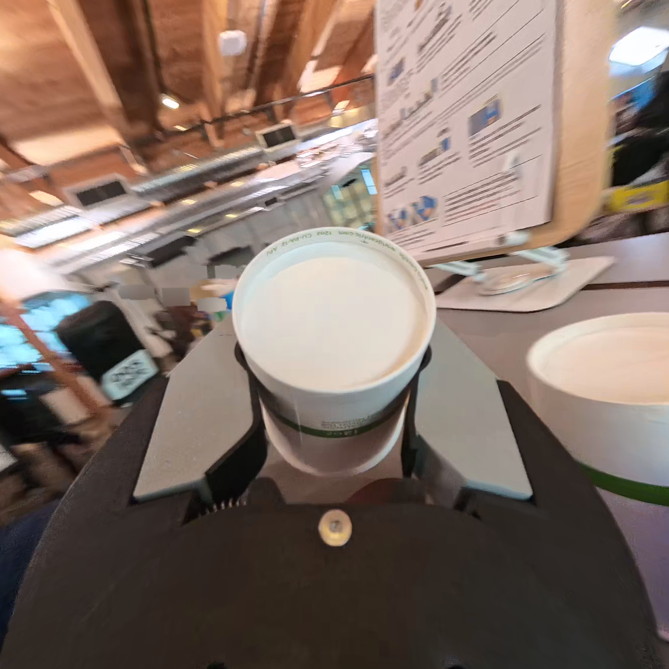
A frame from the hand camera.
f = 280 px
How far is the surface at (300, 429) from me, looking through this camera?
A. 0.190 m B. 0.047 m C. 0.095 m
C
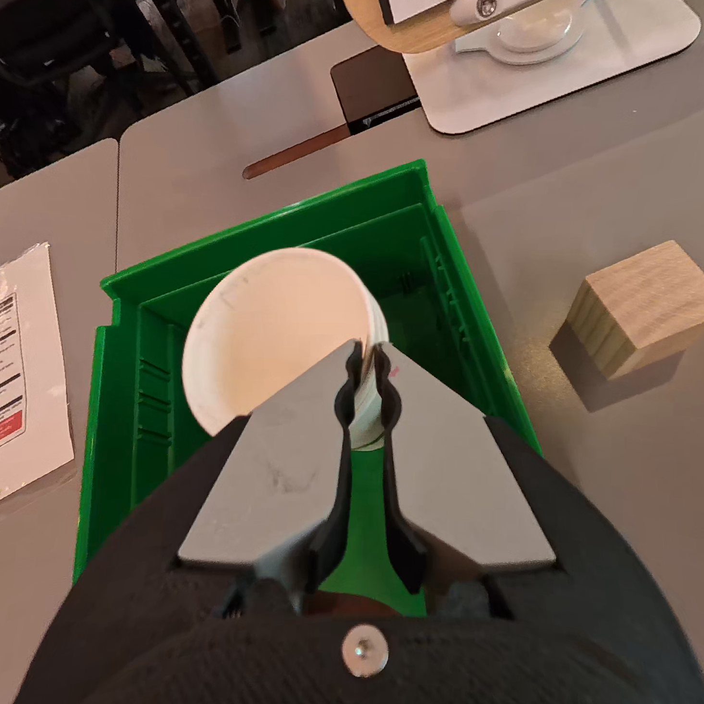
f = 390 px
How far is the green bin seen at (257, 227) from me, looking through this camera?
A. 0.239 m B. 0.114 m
A
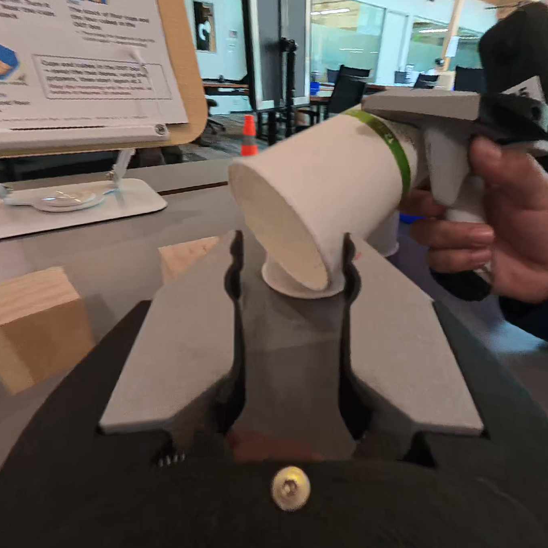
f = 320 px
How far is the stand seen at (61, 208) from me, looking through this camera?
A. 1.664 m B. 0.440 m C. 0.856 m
B
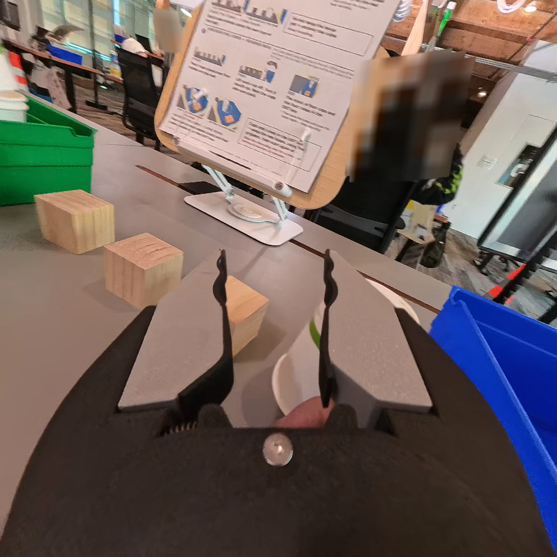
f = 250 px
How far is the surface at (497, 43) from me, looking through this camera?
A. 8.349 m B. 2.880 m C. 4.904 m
C
